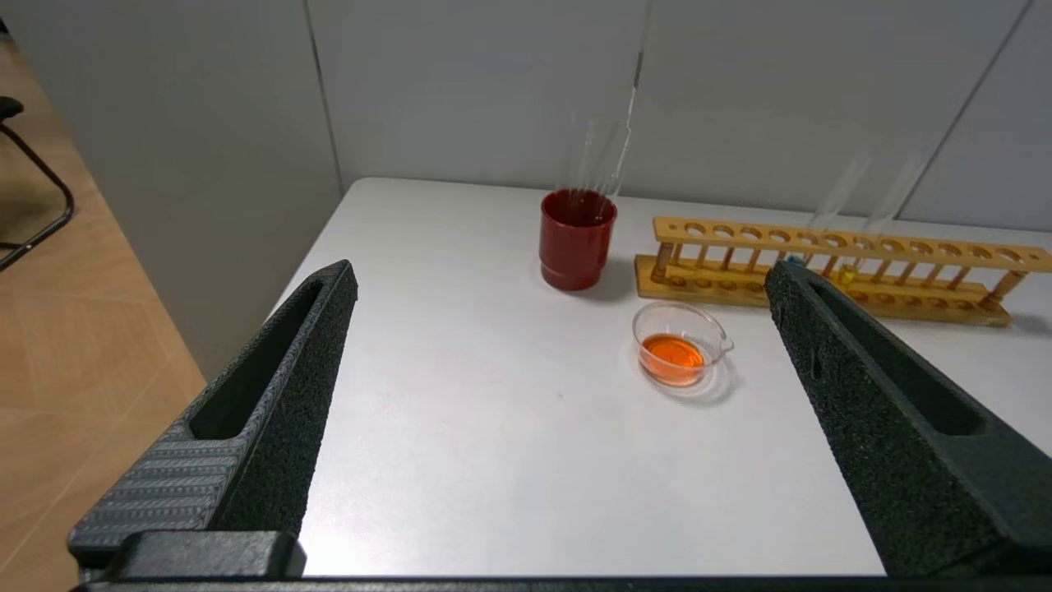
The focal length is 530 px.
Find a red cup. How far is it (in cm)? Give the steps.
Position in the image: (579, 212)
Edge pixels: (575, 290), (579, 189)
Span in the image = sqrt((579 - 575)^2 + (290 - 189)^2) = 101 px
Real span: about 11.2 cm
Distance from the camera = focal length * real span / span in the image = 530 * 11.2 / 101 = 58.8 cm
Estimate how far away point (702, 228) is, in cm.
54.5
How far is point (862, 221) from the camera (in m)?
0.746
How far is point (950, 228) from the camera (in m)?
0.736
